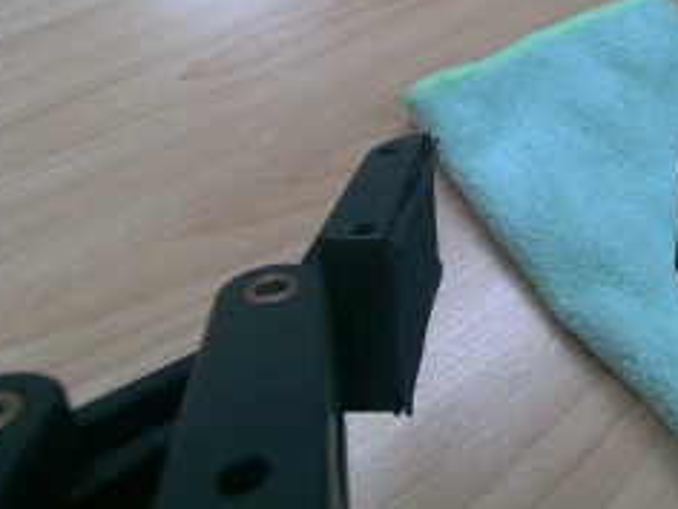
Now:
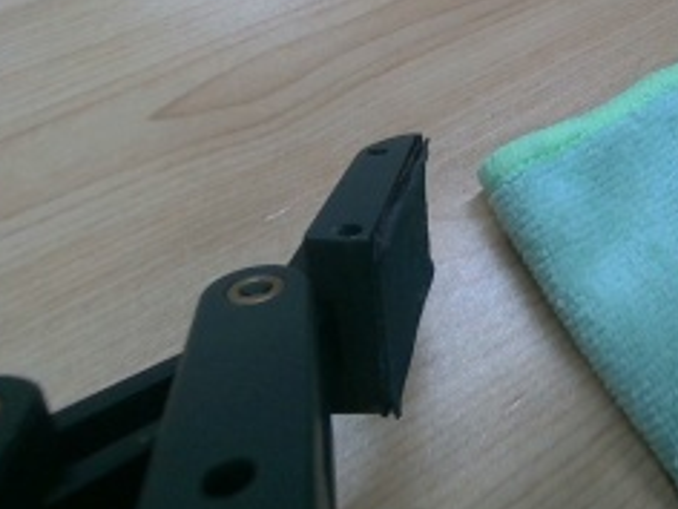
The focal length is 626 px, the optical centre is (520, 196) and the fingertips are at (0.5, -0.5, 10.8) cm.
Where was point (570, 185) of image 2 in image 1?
[467, 105]
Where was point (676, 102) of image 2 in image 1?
[546, 50]
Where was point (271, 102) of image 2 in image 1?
[261, 66]
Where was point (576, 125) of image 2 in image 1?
[472, 66]
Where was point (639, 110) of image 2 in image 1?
[518, 56]
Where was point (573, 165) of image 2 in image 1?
[469, 92]
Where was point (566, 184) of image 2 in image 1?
[464, 104]
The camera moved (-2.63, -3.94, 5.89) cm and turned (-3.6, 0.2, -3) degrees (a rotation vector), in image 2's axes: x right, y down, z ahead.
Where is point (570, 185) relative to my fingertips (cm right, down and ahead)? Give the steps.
Match in image 1: (467, 105)
Lens distortion: small
Without the rotation = (467, 105) rotated by (3.6, -0.2, 3) degrees = (470, 62)
Disparity in y = 62 - 185 = -123 px
Pixels from centre = 62 - 196 = -134 px
Depth = (focal length · move down - pixels from centre · move ahead) / disparity = (626 · (-3.94) - (-134) · 5.89) / (-123) = (-2466.44 - (-789.26)) / (-123) = -1677.18 / (-123) = 13.6 cm
Right of the camera = (x - centre x) · depth / focal length = (570 - 520) · 13.6 / 626 = 1.1 cm
Down from the camera = (y - centre y) · depth / focal length = (185 - 196) · 13.6 / 626 = -0.2 cm
From the fingertips = (right, down, depth) - fingertips = (1.1, -0.2, 13.6) - (0.5, -0.5, 10.8) = (0.6, 0.3, 2.8) cm
If I closed now, would that point be between the fingertips? no
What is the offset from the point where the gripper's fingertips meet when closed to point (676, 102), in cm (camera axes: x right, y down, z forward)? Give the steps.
Match in image 1: (546, 50)
Lens distortion: small
Without the rotation = (546, 50) rotated by (3.6, -0.2, 3) degrees = (553, 9)
Disparity in x = 553 - 676 = -123 px
Pixels from centre = 553 - 520 = 33 px
Depth = (focal length · move right - pixels from centre · move ahead) / disparity = (626 · (-2.63) - 33 · 5.89) / (-123) = (-1646.38 - 194.37) / (-123) = -1840.75 / (-123) = 15.0 cm
Right of the camera = (x - centre x) · depth / focal length = (676 - 520) · 15.0 / 626 = 3.7 cm
Down from the camera = (y - centre y) · depth / focal length = (102 - 196) · 15.0 / 626 = -2.3 cm
From the fingertips = (right, down, depth) - fingertips = (3.7, -2.3, 15.0) - (0.5, -0.5, 10.8) = (3.2, -1.8, 4.2) cm
If I closed now, would that point be between the fingertips? no
